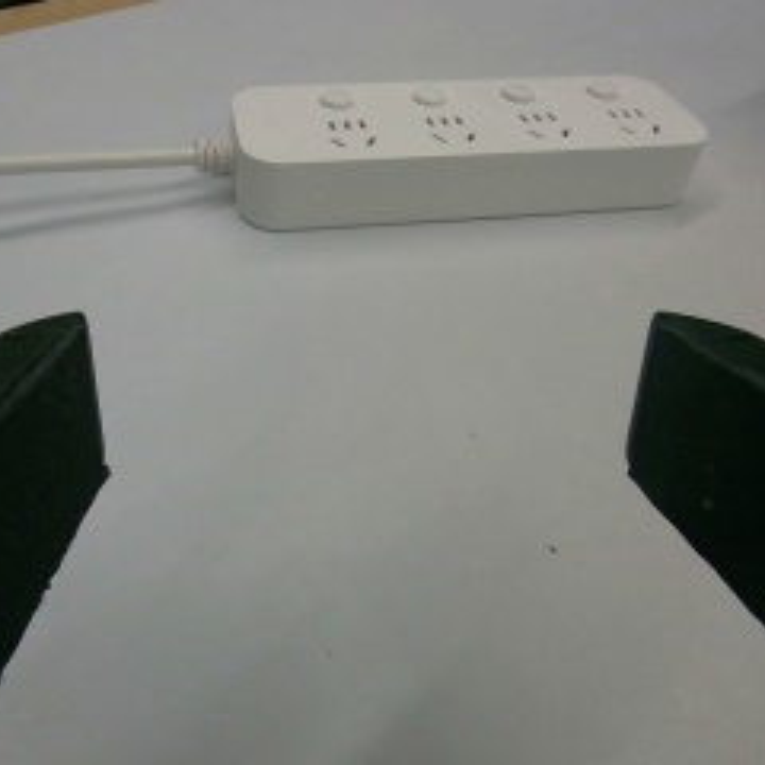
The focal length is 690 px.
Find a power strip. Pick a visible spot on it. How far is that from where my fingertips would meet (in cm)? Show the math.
Where the fingertips would meet: at (380, 395), depth ≈ 11.2 cm
Power strip: at (390, 151), depth ≈ 27.4 cm
Forward = object depth − fingertip depth = 27.4 − 11.2 = 16.2 cm
Right of the fingertips ≈ 1.8 cm
Down from the fingertips ≈ -9.4 cm
Straight-line distance = √(forward² + right² + down²) = √(16.2² + 1.8² + (-9.4)²) = 18.8 cm
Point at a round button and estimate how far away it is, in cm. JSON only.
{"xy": [336, 100], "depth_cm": 30.1}
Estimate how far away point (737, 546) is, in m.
0.085
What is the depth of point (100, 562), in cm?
18.2
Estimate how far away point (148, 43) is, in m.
0.418
